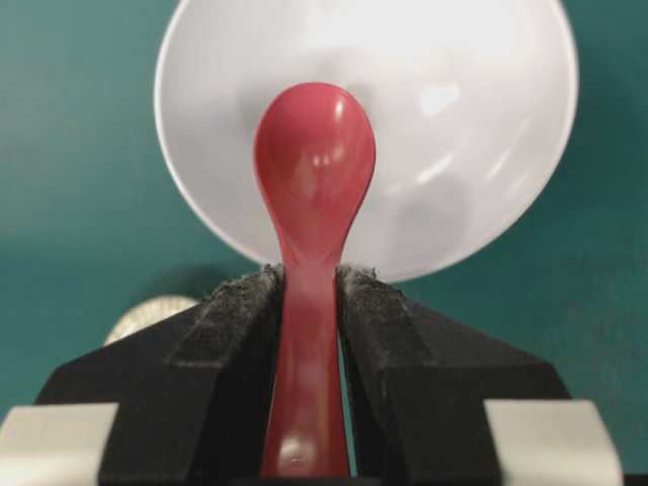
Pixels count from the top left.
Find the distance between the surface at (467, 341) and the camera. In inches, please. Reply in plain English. It's roughly 3.9 inches from the lens.
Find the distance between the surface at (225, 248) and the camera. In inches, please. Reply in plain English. It's roughly 11.9 inches from the lens.
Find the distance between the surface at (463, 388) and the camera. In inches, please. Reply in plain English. It's roughly 3.3 inches from the lens.
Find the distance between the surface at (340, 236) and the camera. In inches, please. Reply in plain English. It's roughly 6.7 inches from the lens.
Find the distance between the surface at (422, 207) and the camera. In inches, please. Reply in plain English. It's roughly 10.5 inches from the lens.
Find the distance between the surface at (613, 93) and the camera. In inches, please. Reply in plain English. It's roughly 11.4 inches from the lens.
